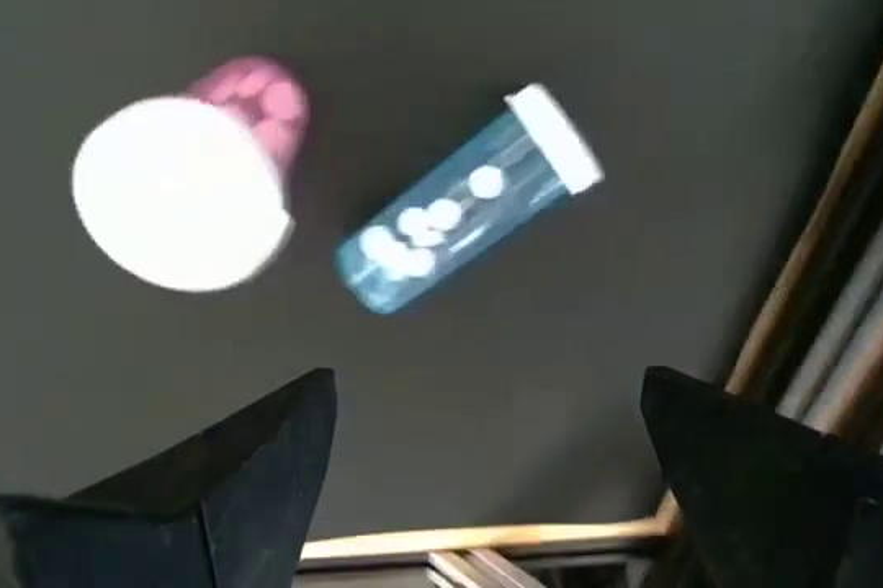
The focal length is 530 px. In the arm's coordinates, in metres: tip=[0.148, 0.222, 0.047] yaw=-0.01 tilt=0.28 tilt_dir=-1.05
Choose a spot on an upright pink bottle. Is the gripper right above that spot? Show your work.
Upright pink bottle: pixel (192, 187)
Going straight down, the gripper lands at: (447, 257)
Offset right in the image ≈ -0.046 m
Offset up in the image ≈ 0.048 m
Image right, in the arm's axes = (cos(yaw), sin(yaw)) = (cos(-0.01), sin(-0.01)) = (1.000, -0.010)
Image up, in the arm's axes = (-sin(yaw), cos(yaw)) = (0.010, 1.000)
Move = offset right * image right + offset up * image up = -0.046 * (1.000, -0.010) + 0.048 * (0.010, 1.000) = (-0.046, 0.048) m
Target = tip + move = (0.148, 0.222) + (-0.046, 0.048) = (0.102, 0.270) m
Length of the move = sqrt((-0.046)^2 + 0.048^2) = 0.066 m
Lined up (within 0.02 m)? 0.066 >= 0.02, so no
